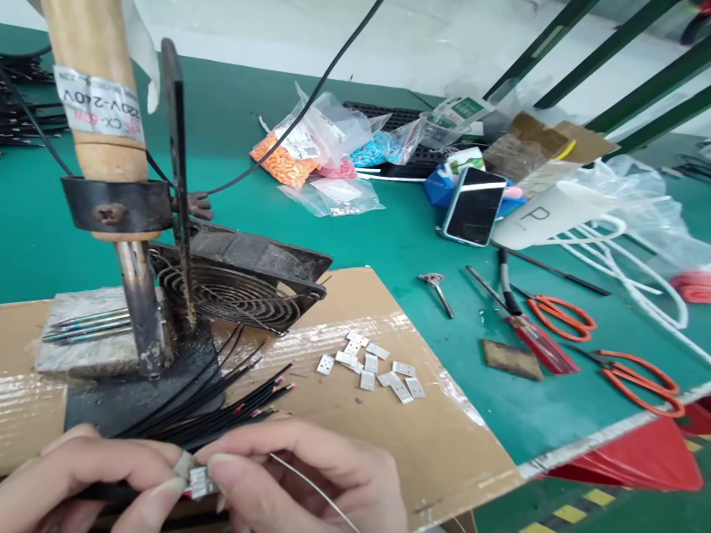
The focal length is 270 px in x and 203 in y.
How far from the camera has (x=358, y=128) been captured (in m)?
0.437

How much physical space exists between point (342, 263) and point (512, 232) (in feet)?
0.980

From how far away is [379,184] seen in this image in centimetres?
54.1

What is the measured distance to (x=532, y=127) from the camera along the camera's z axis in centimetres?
59.8

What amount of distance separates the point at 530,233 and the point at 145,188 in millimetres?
532

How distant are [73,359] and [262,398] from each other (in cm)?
13.5

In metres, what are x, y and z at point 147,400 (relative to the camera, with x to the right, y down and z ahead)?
(-0.151, 0.135, 0.163)

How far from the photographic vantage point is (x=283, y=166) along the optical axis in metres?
0.411

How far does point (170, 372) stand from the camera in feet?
0.604

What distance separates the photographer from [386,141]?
52.8cm

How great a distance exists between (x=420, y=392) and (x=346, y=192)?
0.384 meters

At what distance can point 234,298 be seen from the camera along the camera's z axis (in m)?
0.187

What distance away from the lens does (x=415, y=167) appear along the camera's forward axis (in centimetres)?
57.2

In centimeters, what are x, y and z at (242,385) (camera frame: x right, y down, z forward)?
(-9.1, 13.2, 20.4)

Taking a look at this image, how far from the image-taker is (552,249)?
0.609m

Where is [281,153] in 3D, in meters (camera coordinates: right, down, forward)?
(-0.110, -0.225, 0.401)
